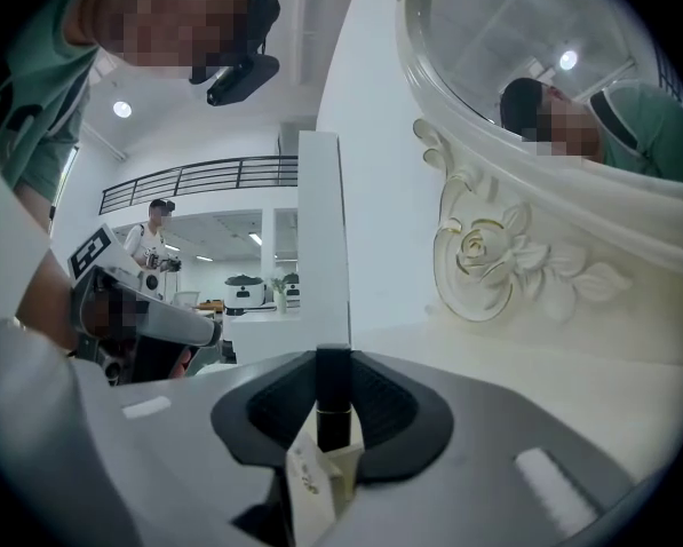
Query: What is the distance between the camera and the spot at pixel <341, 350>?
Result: 4.0 in
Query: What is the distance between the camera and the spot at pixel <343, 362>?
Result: 4.0 in
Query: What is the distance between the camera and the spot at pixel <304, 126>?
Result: 121.9 in
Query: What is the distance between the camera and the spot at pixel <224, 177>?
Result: 102.5 in
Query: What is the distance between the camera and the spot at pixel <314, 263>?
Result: 32.0 in
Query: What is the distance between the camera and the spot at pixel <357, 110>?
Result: 20.8 in
